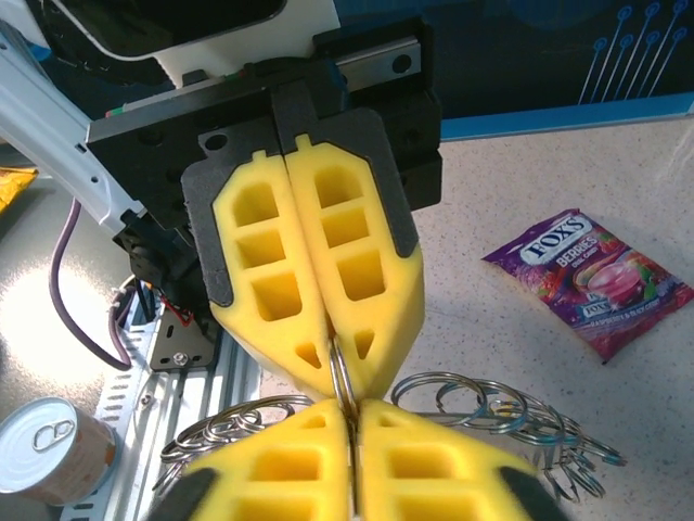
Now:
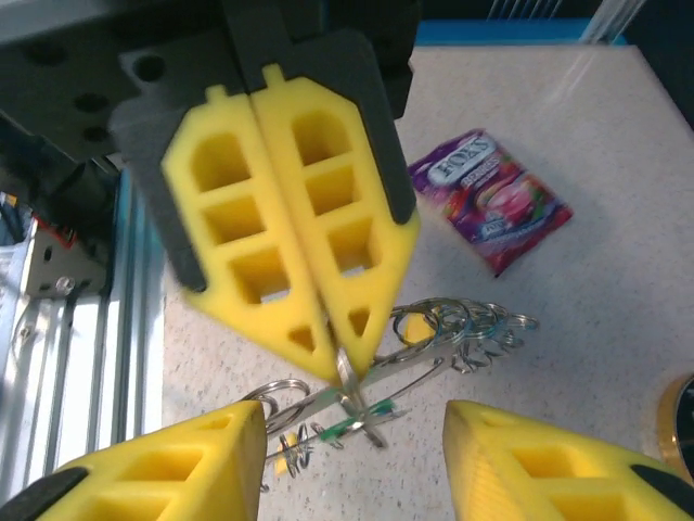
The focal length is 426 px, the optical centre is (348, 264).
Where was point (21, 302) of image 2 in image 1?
[145, 373]
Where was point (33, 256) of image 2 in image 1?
[158, 334]
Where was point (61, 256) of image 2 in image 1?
[180, 334]
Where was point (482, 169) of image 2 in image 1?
[577, 249]
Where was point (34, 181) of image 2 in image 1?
[165, 269]
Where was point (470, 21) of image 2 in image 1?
[559, 108]
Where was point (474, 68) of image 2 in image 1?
[565, 151]
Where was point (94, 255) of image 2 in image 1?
[206, 333]
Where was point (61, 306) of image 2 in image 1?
[175, 378]
